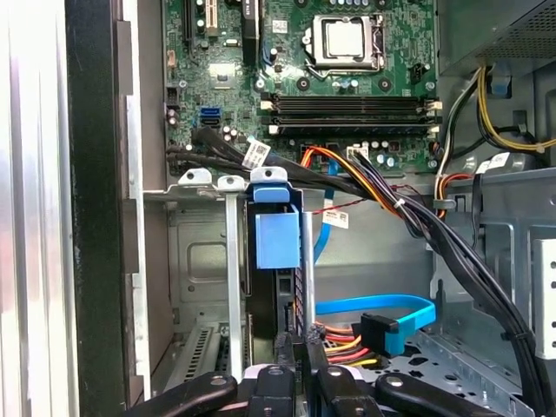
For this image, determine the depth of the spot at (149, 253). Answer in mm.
245 millimetres
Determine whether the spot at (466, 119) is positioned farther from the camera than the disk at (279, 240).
Yes
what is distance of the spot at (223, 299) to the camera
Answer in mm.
313 millimetres
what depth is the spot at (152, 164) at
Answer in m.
0.249 metres
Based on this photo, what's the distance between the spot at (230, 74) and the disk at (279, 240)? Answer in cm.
19.3 centimetres
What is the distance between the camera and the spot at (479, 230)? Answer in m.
0.281 metres
